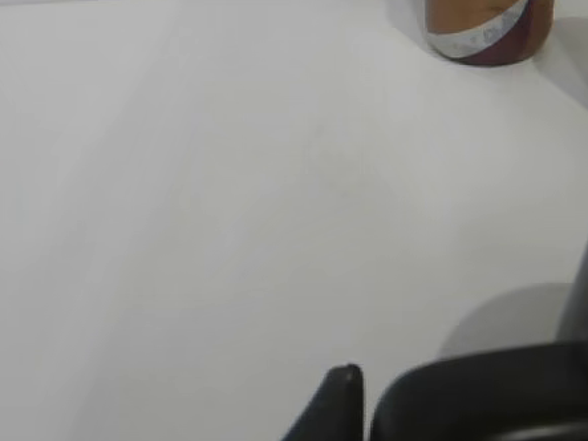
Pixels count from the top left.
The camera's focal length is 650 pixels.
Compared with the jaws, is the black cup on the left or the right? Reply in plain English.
Easy: right.
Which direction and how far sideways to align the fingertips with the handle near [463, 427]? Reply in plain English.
About 9 mm right, I think.
